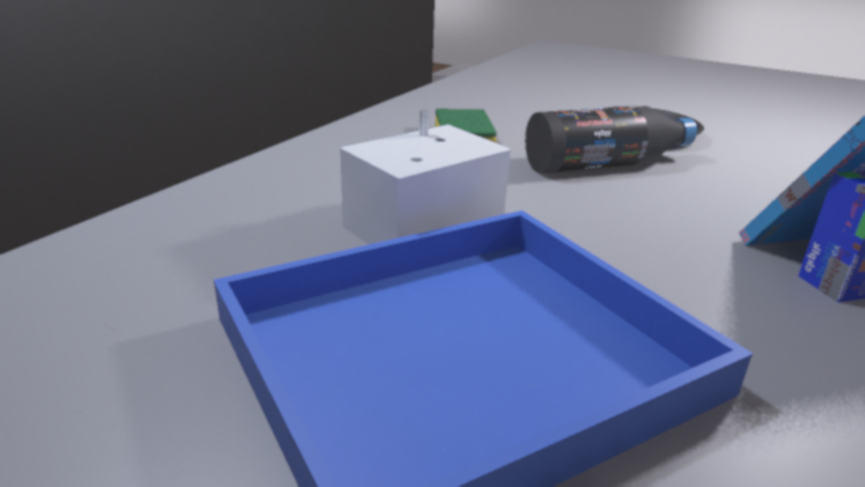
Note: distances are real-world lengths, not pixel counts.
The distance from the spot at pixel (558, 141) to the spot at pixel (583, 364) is 30.0 cm.
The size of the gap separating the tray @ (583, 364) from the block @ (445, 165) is 1.3 cm.
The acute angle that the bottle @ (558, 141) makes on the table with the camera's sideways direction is 18 deg.
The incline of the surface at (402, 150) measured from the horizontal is 0 deg.
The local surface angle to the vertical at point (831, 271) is 0 deg.
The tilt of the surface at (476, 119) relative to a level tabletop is 0 deg.
